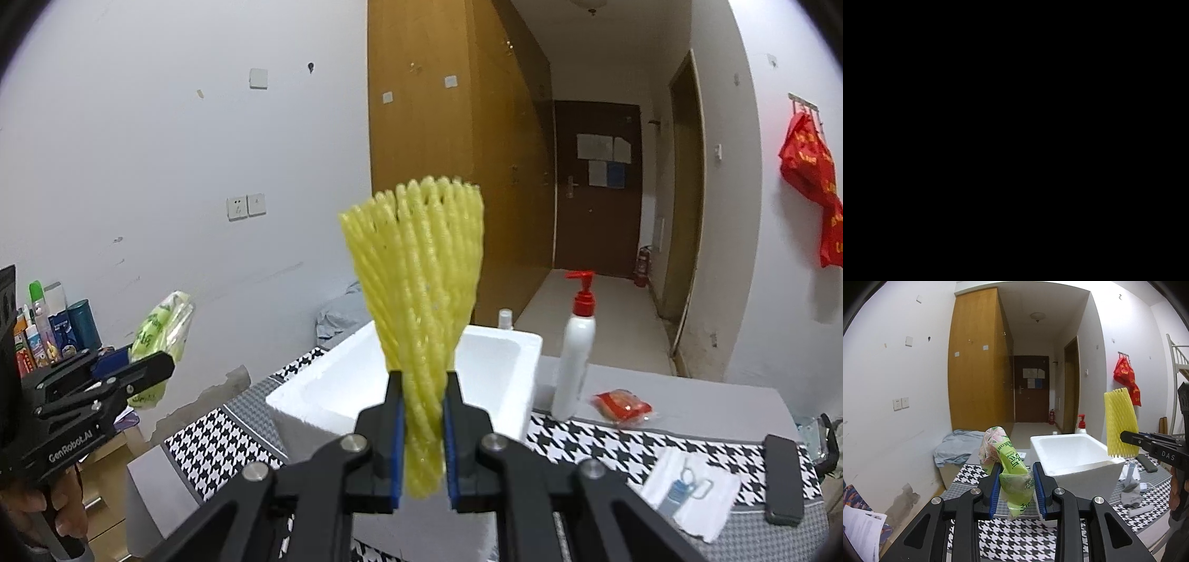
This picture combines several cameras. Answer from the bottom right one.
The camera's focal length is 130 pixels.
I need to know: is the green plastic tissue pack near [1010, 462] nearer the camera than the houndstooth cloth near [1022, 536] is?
Yes.
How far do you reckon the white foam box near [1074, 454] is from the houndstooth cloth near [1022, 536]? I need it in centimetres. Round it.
26 cm.
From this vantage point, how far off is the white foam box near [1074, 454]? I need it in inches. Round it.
14 in.
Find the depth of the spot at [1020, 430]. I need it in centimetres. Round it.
332 cm.
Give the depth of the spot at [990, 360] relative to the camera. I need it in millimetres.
1289 mm.
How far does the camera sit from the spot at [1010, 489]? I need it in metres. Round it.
0.10 m.
